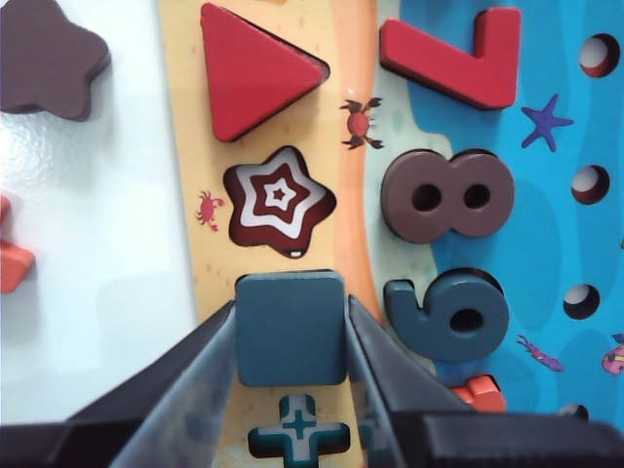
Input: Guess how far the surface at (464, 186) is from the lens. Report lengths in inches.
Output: It's roughly 5.3 in from the lens.
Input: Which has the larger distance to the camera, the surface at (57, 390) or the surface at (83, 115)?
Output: Farther: the surface at (57, 390)
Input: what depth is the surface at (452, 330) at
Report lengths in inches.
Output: Maybe 5.8 in.
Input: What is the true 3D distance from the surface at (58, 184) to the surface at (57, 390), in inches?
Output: ~2.7 in
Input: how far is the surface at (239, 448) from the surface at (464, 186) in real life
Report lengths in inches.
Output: It comes to 4.7 in.
